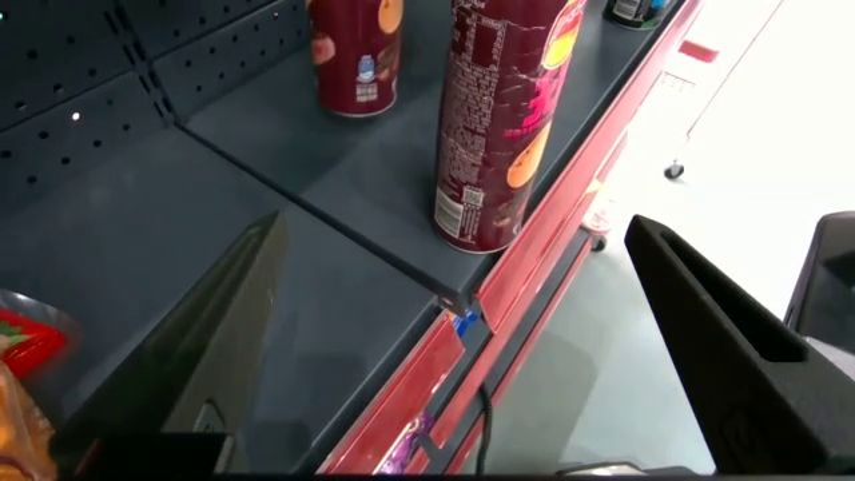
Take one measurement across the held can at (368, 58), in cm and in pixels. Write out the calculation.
Real span ≈ 6.2 cm
Endpoints: (313, 58), (400, 58)
Span in pixels = 400 - 313 = 87 px
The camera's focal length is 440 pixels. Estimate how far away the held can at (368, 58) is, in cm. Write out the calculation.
Distance = focal length × real span / span in pixels = 440 × 6.2 / 87 = 31.4 cm
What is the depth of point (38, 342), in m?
0.248
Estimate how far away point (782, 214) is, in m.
1.521
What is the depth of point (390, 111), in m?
0.397
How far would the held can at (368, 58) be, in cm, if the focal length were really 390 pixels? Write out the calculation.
Distance = focal length × real span / span in pixels = 390 × 6.2 / 87 = 27.8 cm
